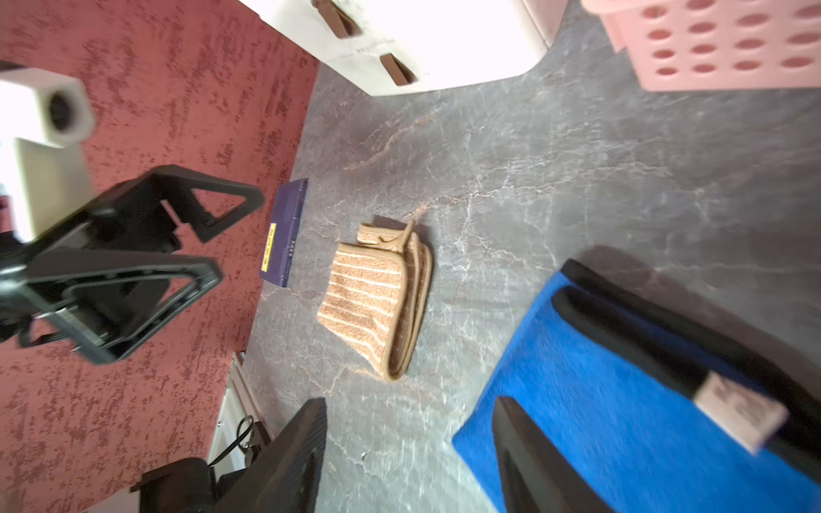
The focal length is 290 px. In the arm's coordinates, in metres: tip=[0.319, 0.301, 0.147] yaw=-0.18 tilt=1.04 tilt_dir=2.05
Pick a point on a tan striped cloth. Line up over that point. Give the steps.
Tan striped cloth: at (369, 292)
Where the gripper would land: (547, 386)
Offset right in the image ≈ -0.177 m
Offset up in the image ≈ 0.072 m
Image right, in the arm's axes = (cos(yaw), sin(yaw)) = (cos(-0.18), sin(-0.18)) = (0.984, -0.179)
Image up, in the arm's axes = (-sin(yaw), cos(yaw)) = (0.179, 0.984)
Move = offset right · image right + offset up · image up = -0.177 · (0.984, -0.179) + 0.072 · (0.179, 0.984) = (-0.161, 0.103) m
Goal = tip + move = (0.319, 0.301) + (-0.161, 0.103) = (0.158, 0.404) m
Length of the move = √((-0.161)² + 0.103²) = 0.191 m
Already lined up (within 0.02 m)? 0.191 ≥ 0.02, so no
